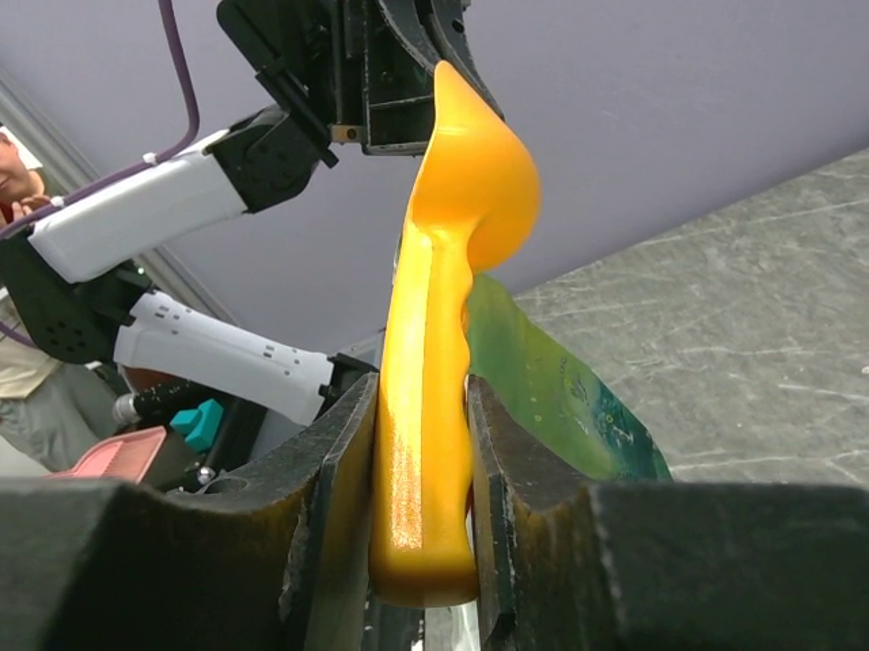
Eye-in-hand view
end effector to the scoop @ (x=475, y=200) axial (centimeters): 6.5
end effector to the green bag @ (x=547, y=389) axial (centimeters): 10.7
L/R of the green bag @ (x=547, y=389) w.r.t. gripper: right
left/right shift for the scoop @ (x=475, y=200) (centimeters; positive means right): 1.5
